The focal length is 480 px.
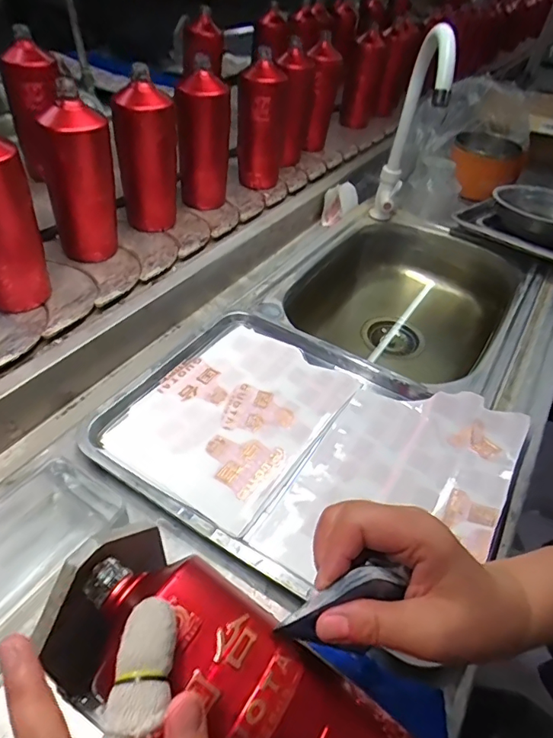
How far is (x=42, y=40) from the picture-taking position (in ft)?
5.182

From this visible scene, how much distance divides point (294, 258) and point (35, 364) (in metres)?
0.503

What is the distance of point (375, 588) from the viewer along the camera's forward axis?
0.253 m

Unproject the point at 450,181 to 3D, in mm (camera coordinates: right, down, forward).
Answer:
(334, -360, 920)

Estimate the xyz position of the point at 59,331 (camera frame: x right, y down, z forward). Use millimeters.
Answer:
(-253, -44, 560)

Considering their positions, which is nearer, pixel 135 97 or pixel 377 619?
pixel 377 619

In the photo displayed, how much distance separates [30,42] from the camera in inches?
28.37

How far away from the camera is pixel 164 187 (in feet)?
2.345

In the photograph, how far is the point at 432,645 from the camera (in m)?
0.239

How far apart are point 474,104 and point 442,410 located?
2.792 feet

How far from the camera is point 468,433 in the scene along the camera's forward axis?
0.518 meters

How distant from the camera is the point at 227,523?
16.72 inches

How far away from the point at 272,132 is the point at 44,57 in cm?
37.9

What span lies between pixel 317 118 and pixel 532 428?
0.814 m

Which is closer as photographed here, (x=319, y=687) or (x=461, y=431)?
(x=319, y=687)

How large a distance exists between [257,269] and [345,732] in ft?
2.198

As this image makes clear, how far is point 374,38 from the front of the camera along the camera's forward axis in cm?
108.5

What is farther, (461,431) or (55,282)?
(55,282)

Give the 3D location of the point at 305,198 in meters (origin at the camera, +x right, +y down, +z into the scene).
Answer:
(0.051, -0.306, 0.862)

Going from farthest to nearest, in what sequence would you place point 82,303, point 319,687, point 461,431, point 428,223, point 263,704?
point 428,223, point 82,303, point 461,431, point 319,687, point 263,704

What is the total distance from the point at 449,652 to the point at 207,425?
325mm

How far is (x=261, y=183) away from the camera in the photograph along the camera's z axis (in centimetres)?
89.6

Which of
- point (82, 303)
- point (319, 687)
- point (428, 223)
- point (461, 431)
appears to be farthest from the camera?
point (428, 223)
